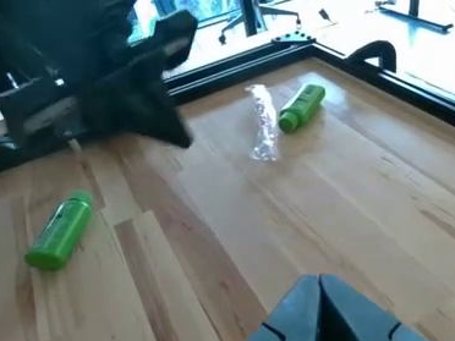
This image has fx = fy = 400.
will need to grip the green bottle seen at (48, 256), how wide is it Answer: Just about 1.5 inches.
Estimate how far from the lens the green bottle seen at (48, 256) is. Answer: It's 14.9 inches away.
